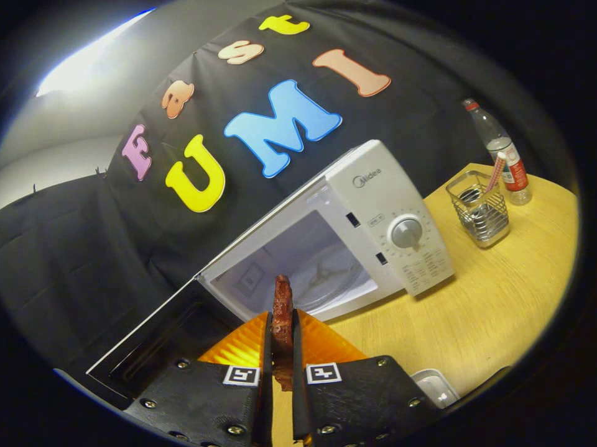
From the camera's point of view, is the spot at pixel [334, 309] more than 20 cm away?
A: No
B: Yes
B
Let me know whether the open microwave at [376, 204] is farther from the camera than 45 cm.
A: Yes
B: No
B
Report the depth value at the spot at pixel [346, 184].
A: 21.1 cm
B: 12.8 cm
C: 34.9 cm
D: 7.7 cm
A
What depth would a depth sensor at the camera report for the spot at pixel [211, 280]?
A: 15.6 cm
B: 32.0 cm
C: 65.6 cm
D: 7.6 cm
B
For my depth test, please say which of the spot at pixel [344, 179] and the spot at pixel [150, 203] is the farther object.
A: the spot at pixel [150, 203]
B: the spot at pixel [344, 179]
A
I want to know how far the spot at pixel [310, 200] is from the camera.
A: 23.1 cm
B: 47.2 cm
A
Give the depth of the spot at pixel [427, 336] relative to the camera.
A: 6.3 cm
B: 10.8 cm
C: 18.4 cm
C
